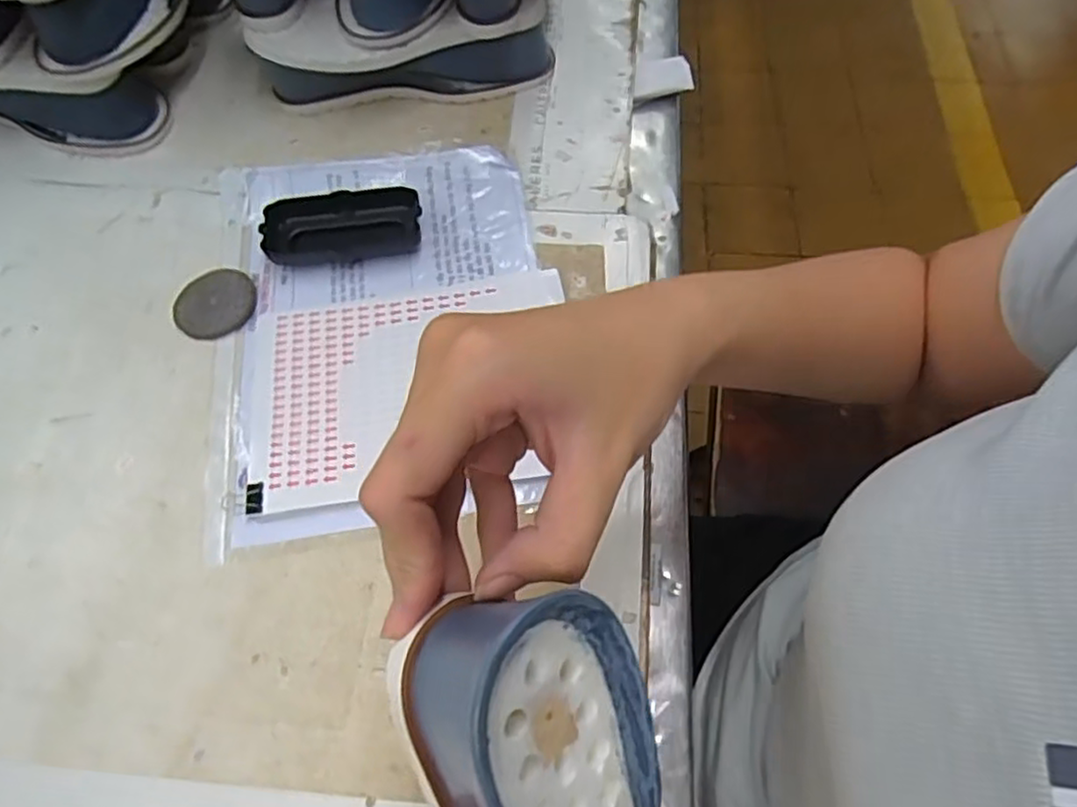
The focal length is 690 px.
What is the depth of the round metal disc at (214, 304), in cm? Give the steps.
Edges: (173, 305), (256, 305)
Physical size ~ 5.9 cm
Size in the image = 256 - 173 = 83 px
Distance = focal length * physical size / size in the image = 690 * 5.9 / 83 = 49.0 cm
